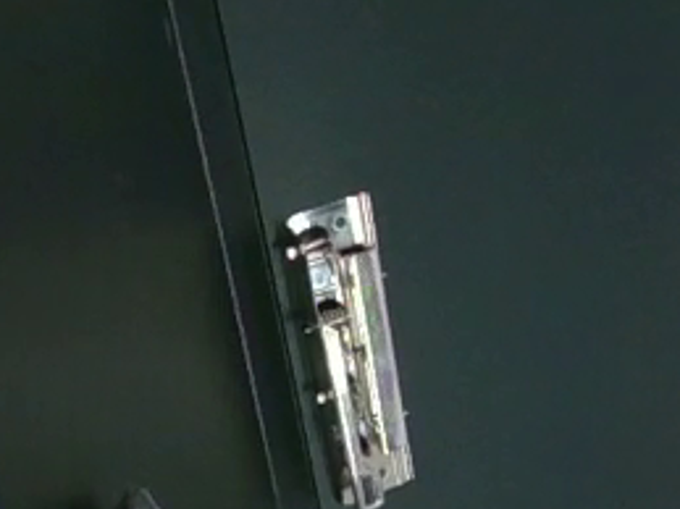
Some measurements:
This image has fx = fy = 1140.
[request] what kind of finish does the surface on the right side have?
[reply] it looks smooth and plain, in a dark greenish-grey with no obvious pattern.
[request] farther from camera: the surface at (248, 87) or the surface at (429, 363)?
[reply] surface at (429, 363)
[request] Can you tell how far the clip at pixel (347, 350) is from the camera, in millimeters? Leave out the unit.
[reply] 357
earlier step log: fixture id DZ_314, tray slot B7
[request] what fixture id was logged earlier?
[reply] DZ_314
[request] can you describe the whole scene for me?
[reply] a shiny silver metal clip-like mechanism sits on a dark, greenish-grey flat surface. a thin pale line and a dark edge run at a slant down the left side, and the area beyond them is darker and mostly empty.
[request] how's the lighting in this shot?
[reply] dim, with bright glare spots
